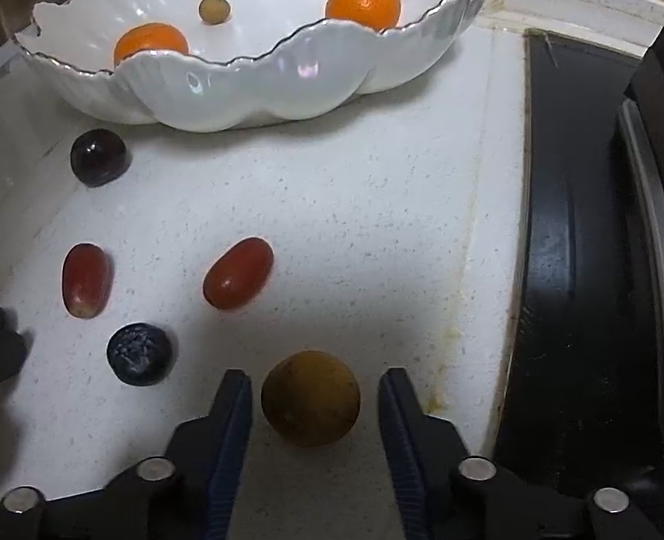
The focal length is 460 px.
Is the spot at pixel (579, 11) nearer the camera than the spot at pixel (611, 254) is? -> No.
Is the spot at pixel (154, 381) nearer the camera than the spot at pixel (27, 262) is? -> Yes.
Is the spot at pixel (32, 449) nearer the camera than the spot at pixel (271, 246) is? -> Yes.
